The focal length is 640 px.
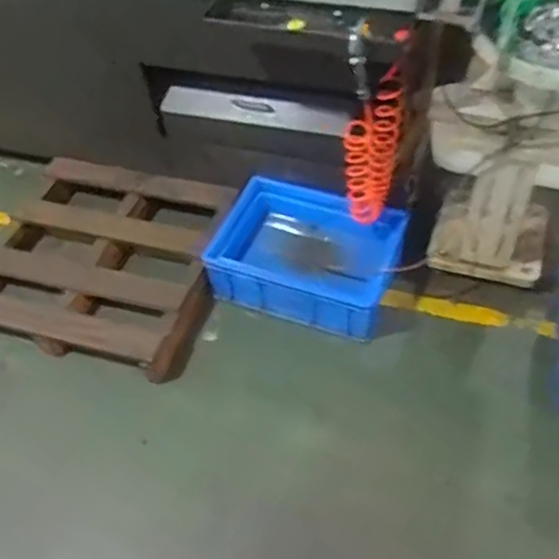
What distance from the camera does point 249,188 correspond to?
1810 mm

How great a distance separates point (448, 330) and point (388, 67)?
0.670m

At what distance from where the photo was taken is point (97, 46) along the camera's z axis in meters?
1.789

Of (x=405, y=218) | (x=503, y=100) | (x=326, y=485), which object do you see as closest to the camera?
(x=503, y=100)

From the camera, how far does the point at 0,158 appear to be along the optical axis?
217.0 cm

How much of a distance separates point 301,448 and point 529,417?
555 mm

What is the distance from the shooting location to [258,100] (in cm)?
168.7

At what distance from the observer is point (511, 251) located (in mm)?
1618

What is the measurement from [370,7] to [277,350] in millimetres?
842

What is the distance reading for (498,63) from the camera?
1177mm

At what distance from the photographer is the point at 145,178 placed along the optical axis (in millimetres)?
1902

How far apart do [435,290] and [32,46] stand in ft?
4.304

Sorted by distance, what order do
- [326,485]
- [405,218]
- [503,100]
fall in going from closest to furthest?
[503,100], [326,485], [405,218]

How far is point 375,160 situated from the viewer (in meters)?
1.600

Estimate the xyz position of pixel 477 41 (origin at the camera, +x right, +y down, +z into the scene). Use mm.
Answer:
(388, -467, 1257)

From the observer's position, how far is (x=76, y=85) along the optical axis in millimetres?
1907

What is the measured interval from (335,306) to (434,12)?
69.7cm

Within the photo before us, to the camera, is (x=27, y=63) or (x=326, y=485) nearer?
(x=326, y=485)

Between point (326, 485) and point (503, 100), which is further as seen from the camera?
point (326, 485)

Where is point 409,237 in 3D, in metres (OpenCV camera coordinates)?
(0.370, -0.120, 1.826)

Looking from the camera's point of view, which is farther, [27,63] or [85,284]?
[27,63]

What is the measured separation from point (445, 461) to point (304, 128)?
918 mm

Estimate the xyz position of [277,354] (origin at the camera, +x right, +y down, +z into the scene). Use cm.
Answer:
(-0.6, 19.4, 166.0)
